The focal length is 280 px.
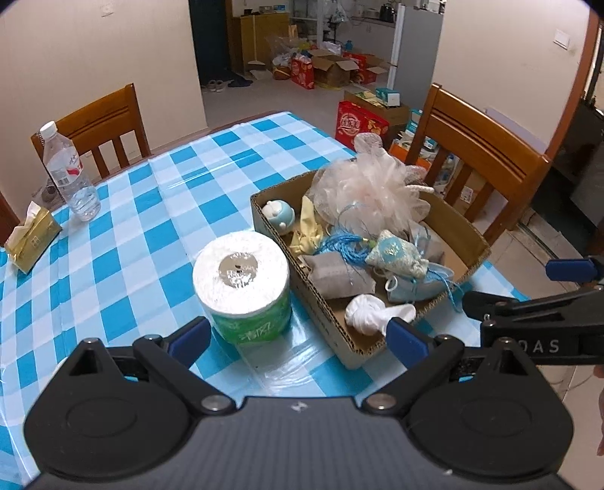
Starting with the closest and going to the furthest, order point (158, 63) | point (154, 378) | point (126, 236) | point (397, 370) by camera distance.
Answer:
1. point (154, 378)
2. point (397, 370)
3. point (126, 236)
4. point (158, 63)

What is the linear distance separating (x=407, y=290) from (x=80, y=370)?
332 mm

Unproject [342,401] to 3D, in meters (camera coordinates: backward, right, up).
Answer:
(-0.060, 0.010, -0.035)

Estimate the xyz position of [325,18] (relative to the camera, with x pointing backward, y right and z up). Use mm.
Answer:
(-2995, 387, 3405)

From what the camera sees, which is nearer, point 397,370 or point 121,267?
point 397,370

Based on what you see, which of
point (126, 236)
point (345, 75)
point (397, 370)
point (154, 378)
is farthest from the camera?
point (345, 75)

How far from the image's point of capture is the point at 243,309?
252 mm

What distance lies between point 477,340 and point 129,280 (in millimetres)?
522

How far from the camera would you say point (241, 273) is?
0.901 feet

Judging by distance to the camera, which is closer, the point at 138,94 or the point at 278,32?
the point at 138,94

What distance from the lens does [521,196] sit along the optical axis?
502 mm

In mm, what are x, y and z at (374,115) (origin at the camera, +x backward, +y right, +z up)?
(-1646, 492, 905)

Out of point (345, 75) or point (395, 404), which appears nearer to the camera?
point (395, 404)

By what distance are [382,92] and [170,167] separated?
1.713 m

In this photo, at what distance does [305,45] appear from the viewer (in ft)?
9.884

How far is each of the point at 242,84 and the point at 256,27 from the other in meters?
0.865

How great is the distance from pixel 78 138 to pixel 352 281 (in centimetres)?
92.8

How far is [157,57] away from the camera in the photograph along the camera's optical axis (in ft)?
4.619

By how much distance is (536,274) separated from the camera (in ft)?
4.210

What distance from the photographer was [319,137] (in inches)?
24.59

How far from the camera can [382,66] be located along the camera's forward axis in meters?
3.123

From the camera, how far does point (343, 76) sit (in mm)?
2803

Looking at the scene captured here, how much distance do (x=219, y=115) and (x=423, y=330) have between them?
261.0cm
